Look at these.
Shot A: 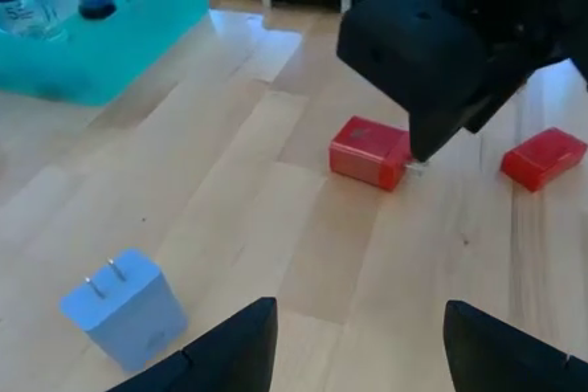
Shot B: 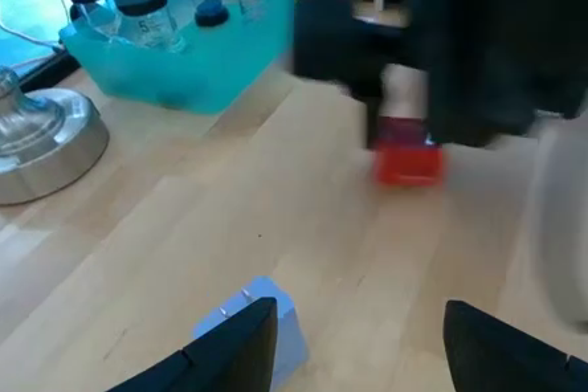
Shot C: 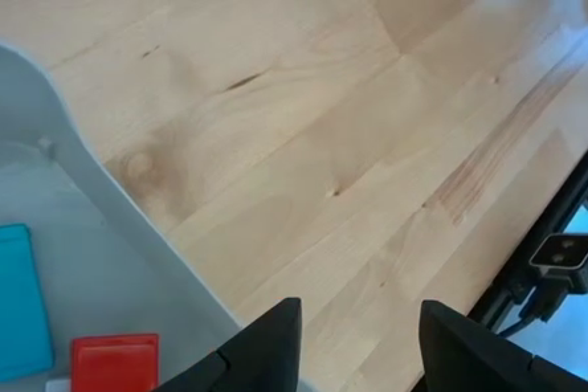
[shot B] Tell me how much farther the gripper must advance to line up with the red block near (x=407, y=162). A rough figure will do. 8 in
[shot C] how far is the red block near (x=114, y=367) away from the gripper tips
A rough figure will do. 5 in
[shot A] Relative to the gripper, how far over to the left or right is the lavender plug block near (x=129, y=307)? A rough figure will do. left by 4 in
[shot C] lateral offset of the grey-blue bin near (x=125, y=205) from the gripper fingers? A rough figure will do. left by 3 in
